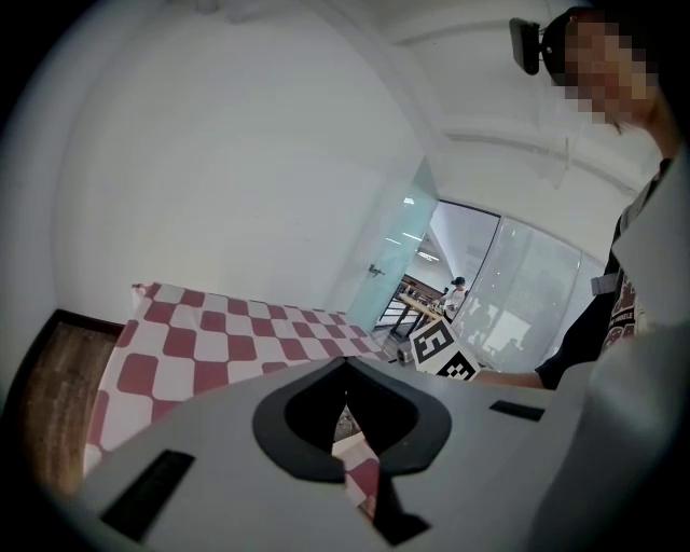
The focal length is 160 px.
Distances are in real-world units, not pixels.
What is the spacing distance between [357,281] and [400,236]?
2.400ft

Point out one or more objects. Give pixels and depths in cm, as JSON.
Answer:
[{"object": "case", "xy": [348, 424], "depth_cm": 24.7}]

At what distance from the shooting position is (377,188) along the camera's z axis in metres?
1.371

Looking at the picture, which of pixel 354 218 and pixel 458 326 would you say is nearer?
pixel 354 218

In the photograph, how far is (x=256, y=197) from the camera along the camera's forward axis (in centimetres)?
85.6

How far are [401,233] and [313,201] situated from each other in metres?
1.110

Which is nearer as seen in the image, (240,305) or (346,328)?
(240,305)

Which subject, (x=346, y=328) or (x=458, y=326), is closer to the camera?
(x=346, y=328)

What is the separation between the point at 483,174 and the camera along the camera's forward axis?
1.632 meters

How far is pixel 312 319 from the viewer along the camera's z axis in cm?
63.2

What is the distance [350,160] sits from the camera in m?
1.104

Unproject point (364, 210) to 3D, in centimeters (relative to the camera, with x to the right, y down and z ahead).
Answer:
(17.5, -59.8, 140.4)

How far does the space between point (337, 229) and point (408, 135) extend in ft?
4.074

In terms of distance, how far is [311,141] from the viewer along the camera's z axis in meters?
0.877

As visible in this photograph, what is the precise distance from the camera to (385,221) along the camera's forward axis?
159.2 cm

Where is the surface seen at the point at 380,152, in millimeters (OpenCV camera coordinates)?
(302, -1092, 1209)

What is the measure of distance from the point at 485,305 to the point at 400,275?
3.805 ft

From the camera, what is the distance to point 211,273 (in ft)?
2.836
